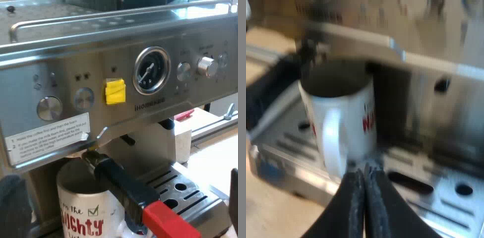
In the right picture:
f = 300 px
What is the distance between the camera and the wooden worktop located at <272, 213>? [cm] 40.8
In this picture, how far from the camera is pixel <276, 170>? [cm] 39.6
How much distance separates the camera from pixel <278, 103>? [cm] 49.6
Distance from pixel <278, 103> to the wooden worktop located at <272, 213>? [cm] 17.9
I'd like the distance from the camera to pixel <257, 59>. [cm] 69.6
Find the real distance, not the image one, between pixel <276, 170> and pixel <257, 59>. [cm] 38.5
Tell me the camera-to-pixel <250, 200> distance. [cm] 42.5
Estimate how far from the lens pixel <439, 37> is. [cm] 18.6
